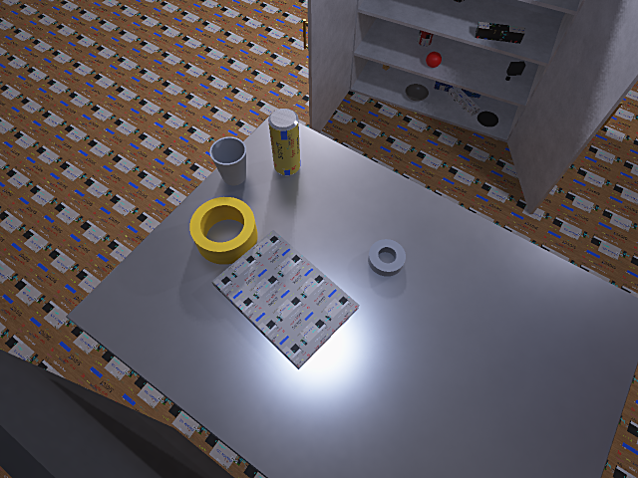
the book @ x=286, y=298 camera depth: 73.9cm.
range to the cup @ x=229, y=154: 86.2cm.
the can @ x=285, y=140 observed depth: 79.1cm.
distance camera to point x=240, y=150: 84.6cm.
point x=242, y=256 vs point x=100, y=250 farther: Point x=100, y=250.
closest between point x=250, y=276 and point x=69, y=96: Point x=250, y=276.
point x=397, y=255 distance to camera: 77.5cm.
